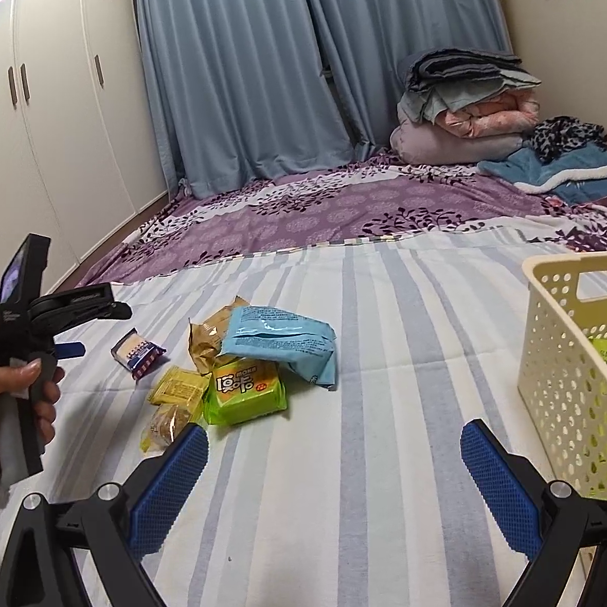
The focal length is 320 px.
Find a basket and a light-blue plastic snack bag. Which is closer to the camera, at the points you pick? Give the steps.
Basket: pixel (554, 376), depth ≈ 16.0 cm
Light-blue plastic snack bag: pixel (271, 334), depth ≈ 27.3 cm
Compare the depths: 16.0 < 27.3
Answer: basket
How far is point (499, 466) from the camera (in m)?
0.08
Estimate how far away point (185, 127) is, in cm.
118.5
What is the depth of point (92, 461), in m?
0.24
